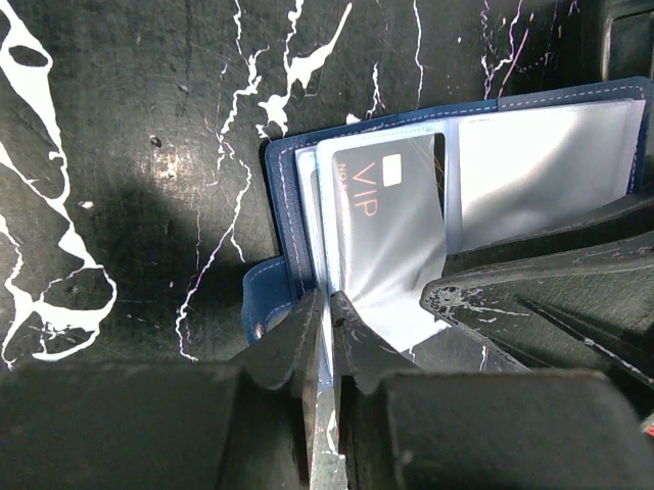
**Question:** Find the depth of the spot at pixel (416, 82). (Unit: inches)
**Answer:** approximately 6.3in

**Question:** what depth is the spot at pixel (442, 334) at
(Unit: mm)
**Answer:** approximately 204mm

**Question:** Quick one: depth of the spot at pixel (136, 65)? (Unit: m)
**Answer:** approximately 0.108m

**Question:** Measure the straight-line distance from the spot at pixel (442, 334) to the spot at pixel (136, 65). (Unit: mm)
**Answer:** approximately 175mm

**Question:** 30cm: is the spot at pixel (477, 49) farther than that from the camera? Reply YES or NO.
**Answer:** NO

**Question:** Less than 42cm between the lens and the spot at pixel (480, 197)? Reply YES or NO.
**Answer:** YES

